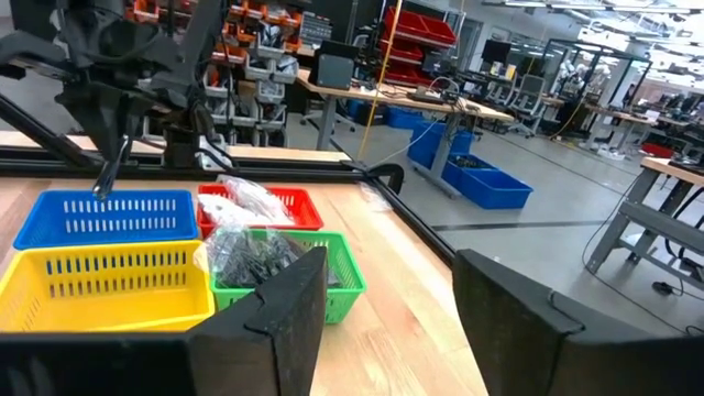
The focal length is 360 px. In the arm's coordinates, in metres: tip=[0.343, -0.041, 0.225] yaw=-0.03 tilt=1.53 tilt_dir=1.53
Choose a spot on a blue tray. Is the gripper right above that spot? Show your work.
Blue tray: pixel (140, 215)
Spot straight below the gripper: below the image
Error right in the image ≈ -0.254 m
Error up in the image ≈ 0.309 m
Image right, in the arm's axes = (cos(yaw), sin(yaw)) = (cos(-0.03), sin(-0.03)) = (1.000, -0.030)
Image up, in the arm's axes = (-sin(yaw), cos(yaw)) = (0.030, 1.000)
Move = error right × image right + error up × image up = -0.254 × (1.000, -0.030) + 0.309 × (0.030, 1.000) = (-0.245, 0.317) m
Goal = tip + move = (0.343, -0.041) + (-0.245, 0.317) = (0.098, 0.276) m
Length of the move = √((-0.245)² + 0.317²) = 0.401 m
Lined up (within 0.02 m)? 0.401 ≥ 0.02, so no
